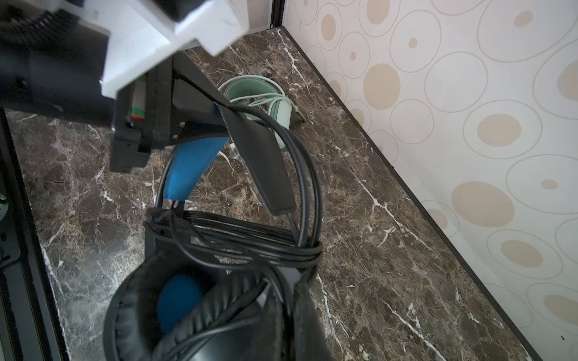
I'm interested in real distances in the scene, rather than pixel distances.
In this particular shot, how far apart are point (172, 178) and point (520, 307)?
2.409 ft

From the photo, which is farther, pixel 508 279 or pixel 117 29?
pixel 508 279

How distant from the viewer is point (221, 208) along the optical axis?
42.3cm

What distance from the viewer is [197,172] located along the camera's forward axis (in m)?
0.21

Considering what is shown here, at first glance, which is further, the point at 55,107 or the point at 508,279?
the point at 508,279

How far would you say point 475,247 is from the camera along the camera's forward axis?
1.583 feet

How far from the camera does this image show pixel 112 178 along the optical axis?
405 mm

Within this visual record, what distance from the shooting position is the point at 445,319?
42.8 centimetres

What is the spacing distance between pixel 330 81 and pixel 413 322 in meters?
0.62

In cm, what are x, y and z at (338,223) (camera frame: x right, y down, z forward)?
(11.4, 9.6, 46.2)

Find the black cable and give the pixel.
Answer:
[250,238]

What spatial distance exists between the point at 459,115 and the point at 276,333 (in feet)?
1.67

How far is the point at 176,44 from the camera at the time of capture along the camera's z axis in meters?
0.10

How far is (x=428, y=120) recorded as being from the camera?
45.6 cm

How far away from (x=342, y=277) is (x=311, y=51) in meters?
0.62

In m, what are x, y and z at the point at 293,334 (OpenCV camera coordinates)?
(0.002, 0.051, 0.071)

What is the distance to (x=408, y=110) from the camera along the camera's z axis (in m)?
0.48

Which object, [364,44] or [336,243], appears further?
[364,44]
